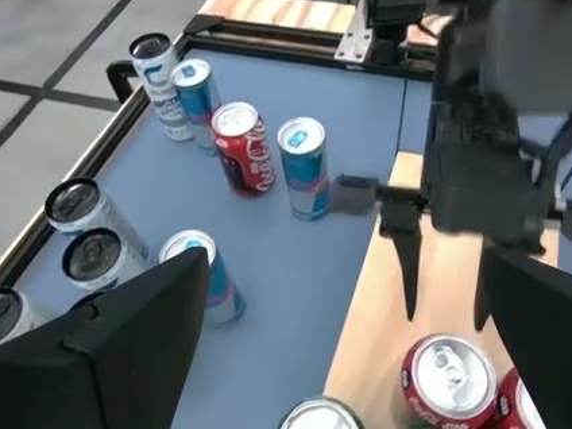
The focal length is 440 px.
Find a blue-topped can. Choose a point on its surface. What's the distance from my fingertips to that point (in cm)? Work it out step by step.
Where the fingertips would meet: pixel (344, 264), depth: about 11.0 cm
Blue-topped can: pixel (302, 131), depth: about 48.4 cm
Ahead = object depth - fingertip depth = 48.4 - 11.0 = 37.4 cm
Right of the fingertips: about -1.2 cm
Down from the fingertips: about -8.1 cm
Straight-line distance = sqrt(ahead^2 + right^2 + down^2) = sqrt(37.4^2 + (-1.2)^2 + (-8.1)^2) = 38.3 cm
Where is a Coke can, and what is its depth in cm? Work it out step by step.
Position in the image: (449, 373)
Edges: (401, 381), (495, 381)
Apparent size = 495 - 401 = 94 px
Real size: about 6.1 cm
Distance = focal length * real size / apparent size = 440 * 6.1 / 94 = 28.6 cm
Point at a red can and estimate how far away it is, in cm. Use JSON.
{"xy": [236, 123], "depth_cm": 52.0}
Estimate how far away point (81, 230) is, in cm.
41.6
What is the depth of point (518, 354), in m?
0.09
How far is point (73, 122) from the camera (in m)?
1.86
